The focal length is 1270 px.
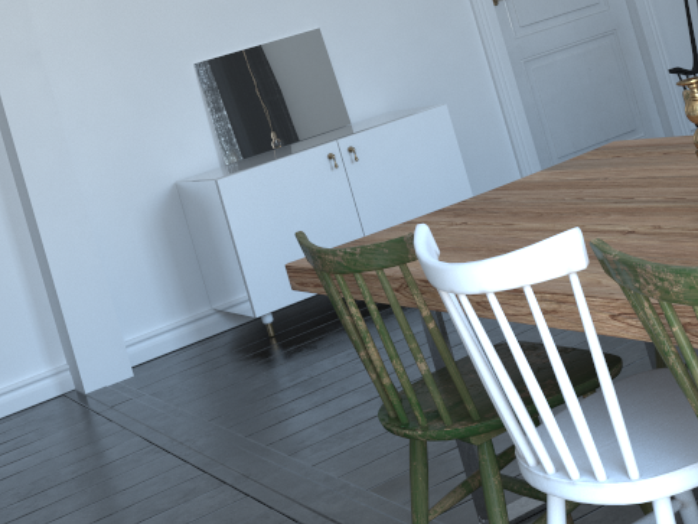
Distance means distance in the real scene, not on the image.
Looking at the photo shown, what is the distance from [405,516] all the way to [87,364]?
2605 mm

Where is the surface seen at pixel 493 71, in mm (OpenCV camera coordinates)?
(768, -998, 6683)

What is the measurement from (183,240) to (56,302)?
2.28ft

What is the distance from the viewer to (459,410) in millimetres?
2540

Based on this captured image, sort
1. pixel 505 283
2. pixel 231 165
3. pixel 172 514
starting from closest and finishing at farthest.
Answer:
pixel 505 283
pixel 172 514
pixel 231 165

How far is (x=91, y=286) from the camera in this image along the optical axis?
18.3 ft

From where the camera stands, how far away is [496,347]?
2.89 metres

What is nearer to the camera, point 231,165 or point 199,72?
point 199,72

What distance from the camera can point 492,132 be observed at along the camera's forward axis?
672 cm

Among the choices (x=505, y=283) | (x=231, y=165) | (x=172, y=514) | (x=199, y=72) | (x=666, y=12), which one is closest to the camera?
(x=505, y=283)

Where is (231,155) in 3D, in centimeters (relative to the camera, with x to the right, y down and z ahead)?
(-56, -50, 602)

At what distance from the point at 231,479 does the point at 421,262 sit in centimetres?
203

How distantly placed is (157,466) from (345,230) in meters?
1.73

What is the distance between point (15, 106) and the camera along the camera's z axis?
5398 mm

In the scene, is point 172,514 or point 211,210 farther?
point 211,210

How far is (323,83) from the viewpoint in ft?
20.5

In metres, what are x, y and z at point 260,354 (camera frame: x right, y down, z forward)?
(-0.37, 0.38, 5.43)

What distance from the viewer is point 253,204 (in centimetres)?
553

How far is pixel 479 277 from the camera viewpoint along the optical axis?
1.96 m

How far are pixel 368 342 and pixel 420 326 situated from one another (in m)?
2.62

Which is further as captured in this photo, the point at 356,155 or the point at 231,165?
the point at 231,165

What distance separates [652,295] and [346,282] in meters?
1.12

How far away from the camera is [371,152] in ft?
18.9
